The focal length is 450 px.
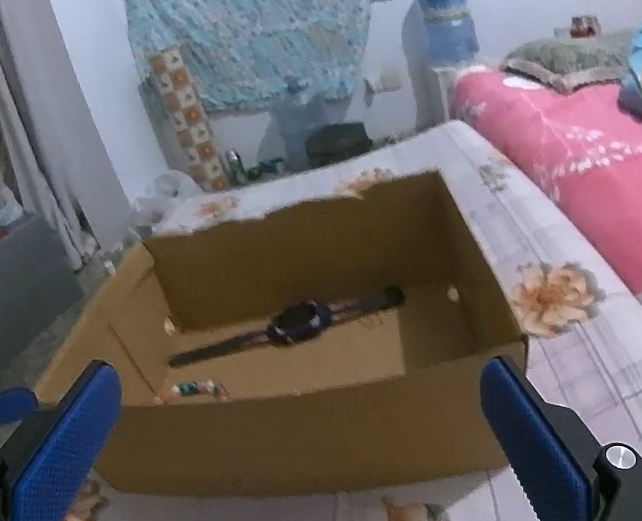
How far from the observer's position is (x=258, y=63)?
2006mm

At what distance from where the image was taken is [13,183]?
1.60 metres

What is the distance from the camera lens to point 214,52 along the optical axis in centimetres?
197.3

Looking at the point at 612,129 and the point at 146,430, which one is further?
the point at 612,129

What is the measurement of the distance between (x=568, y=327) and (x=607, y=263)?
0.09 metres

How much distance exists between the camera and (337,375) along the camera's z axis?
34.6 cm

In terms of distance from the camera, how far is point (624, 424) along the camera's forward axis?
214mm

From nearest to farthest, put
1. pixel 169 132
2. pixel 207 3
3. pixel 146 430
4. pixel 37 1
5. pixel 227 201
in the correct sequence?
pixel 146 430
pixel 227 201
pixel 37 1
pixel 207 3
pixel 169 132

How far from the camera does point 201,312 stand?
0.44 m

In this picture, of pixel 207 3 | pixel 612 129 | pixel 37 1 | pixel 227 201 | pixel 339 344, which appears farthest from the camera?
pixel 207 3

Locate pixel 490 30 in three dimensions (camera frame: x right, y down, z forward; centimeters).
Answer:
(83.2, -110.0, 184.4)

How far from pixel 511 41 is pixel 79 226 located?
7.378ft

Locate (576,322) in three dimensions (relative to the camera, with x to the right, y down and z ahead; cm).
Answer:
(19.2, 4.8, 29.6)

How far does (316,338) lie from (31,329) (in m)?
1.50

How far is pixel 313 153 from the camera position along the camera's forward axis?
182.9 centimetres

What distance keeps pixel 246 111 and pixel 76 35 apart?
3.032ft

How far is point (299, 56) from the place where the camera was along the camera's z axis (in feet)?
6.51

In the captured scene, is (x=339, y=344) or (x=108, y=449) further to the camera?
(x=339, y=344)

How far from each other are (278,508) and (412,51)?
2099 millimetres

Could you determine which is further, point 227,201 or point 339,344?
point 227,201

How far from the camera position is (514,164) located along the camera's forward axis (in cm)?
55.6

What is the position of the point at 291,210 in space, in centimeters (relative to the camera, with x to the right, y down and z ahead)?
(-2.5, -4.3, 38.3)

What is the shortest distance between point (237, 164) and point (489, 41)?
4.574 feet
